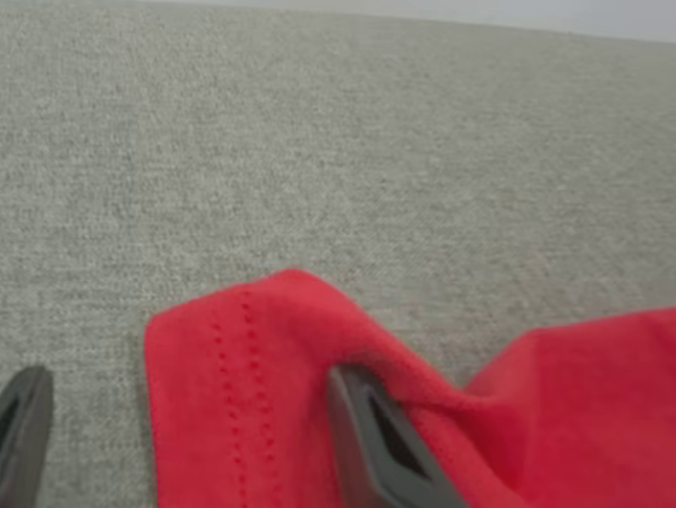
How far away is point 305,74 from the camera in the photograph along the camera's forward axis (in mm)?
216

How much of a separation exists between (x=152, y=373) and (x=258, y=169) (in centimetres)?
7.0

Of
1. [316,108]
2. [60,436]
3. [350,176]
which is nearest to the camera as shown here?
[60,436]

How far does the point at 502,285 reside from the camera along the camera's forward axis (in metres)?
0.152

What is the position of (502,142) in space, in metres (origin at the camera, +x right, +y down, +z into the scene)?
(0.043, -0.030, 0.206)

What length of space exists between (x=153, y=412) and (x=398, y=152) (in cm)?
10.6

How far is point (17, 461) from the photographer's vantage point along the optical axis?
0.248 ft

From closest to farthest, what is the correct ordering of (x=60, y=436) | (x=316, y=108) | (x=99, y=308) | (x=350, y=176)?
(x=60, y=436) < (x=99, y=308) < (x=350, y=176) < (x=316, y=108)

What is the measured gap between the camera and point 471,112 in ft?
0.716

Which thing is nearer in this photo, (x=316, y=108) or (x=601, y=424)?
(x=601, y=424)

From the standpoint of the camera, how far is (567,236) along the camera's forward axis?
6.84 inches

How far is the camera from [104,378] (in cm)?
10.7

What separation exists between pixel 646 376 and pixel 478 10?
392 millimetres

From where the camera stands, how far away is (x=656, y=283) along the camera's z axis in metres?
0.168

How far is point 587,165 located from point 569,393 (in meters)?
0.095

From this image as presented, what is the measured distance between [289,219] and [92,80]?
7.6 cm

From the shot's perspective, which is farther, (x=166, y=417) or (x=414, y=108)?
(x=414, y=108)

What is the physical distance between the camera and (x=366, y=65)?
23.6 centimetres

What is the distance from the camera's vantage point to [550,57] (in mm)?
288

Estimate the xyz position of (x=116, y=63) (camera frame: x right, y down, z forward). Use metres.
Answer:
(-0.064, -0.056, 0.197)

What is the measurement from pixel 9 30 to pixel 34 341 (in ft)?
0.461

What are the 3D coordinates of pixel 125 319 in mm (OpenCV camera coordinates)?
(-38, 12, 117)

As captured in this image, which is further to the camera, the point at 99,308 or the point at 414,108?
the point at 414,108
